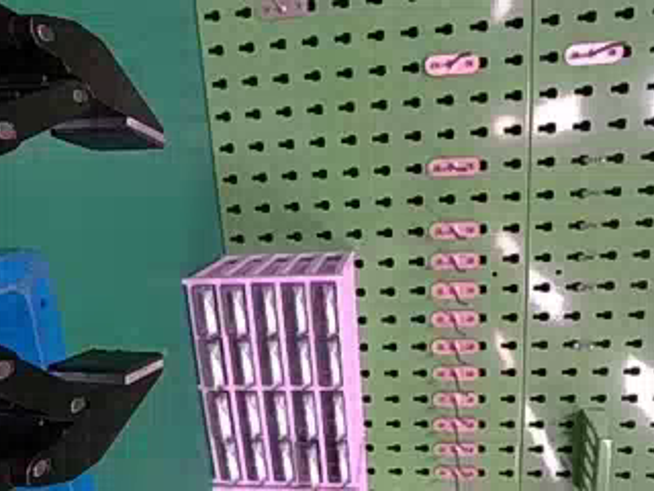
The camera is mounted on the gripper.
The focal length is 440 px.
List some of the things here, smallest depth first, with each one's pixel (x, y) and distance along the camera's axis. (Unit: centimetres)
pink drawer cabinet: [276, 338], 60.5 cm
pink pegboard hook: [605, 52], 62.5 cm
pink pegboard hook: [466, 62], 64.6 cm
pink pegboard hook: [444, 166], 68.2 cm
pink pegboard hook: [444, 230], 70.4 cm
pink pegboard hook: [460, 260], 71.1 cm
pink pegboard hook: [460, 291], 72.3 cm
pink pegboard hook: [442, 320], 73.6 cm
pink pegboard hook: [440, 346], 74.7 cm
pink pegboard hook: [442, 373], 75.7 cm
pink pegboard hook: [442, 399], 76.7 cm
pink pegboard hook: [442, 424], 77.7 cm
pink pegboard hook: [456, 451], 78.8 cm

